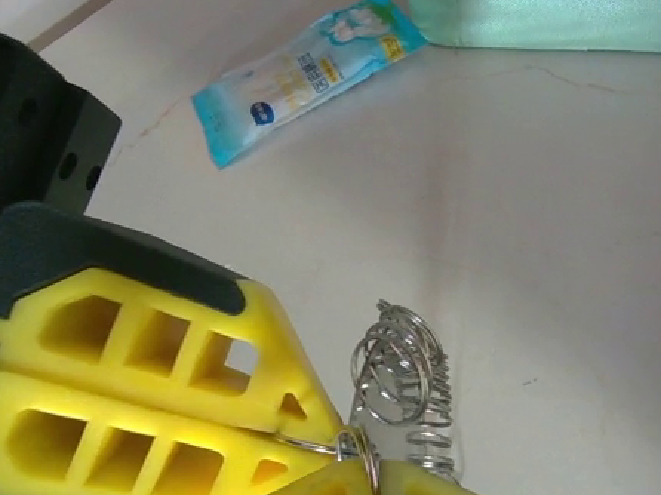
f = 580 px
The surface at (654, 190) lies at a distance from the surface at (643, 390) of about 122 millimeters.
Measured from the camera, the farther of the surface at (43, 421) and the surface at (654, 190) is the surface at (654, 190).
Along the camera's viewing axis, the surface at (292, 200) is 392 millimeters out.
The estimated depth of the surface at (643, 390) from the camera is 264 millimeters.
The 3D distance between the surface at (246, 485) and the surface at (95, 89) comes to 496 millimeters.
